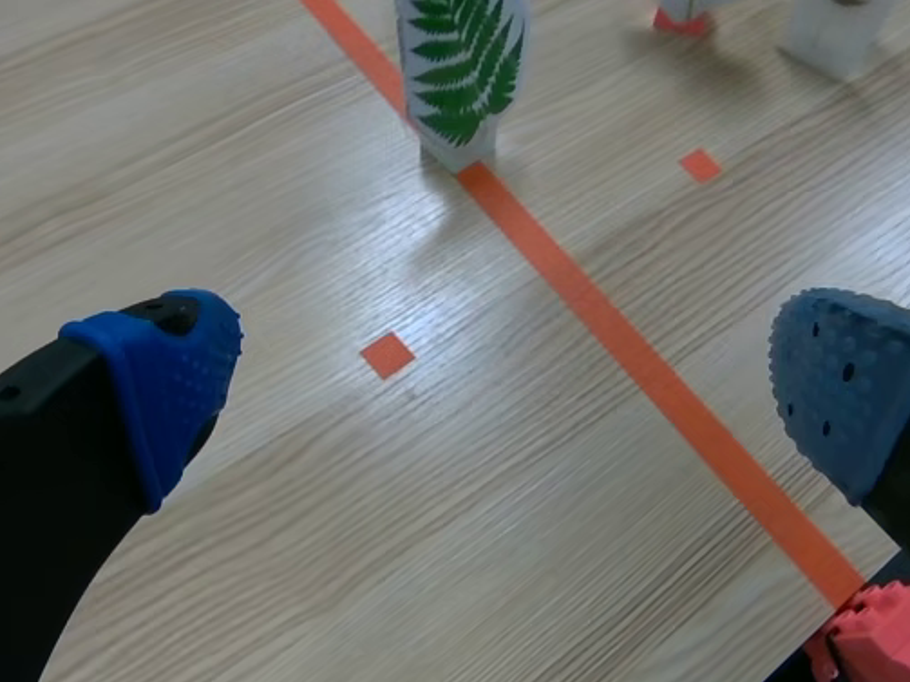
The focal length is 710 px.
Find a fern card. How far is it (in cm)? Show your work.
Pixel: (462, 6)
Endpoints: (396, 13), (526, 1)
Size in pixels = √((526 − 396)² + (13 − 1)²) = 131 px
Actual size ≈ 6.2 cm
Depth = focal length × actual size / size in pixels = 710 × 6.2 / 131 = 33.6 cm
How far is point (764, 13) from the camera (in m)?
0.477
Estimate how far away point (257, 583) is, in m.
0.303
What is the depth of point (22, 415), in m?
0.073
